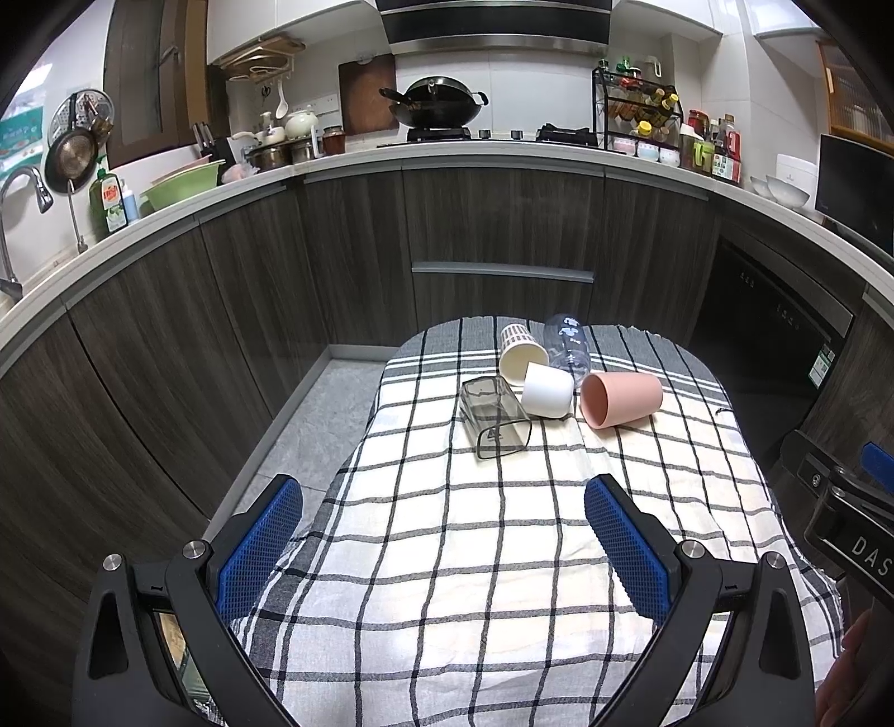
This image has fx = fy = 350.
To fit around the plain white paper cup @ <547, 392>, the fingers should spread 6.6 cm.
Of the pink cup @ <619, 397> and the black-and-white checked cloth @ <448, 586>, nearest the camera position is the black-and-white checked cloth.
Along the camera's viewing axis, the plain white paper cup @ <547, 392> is 42.3 cm out.
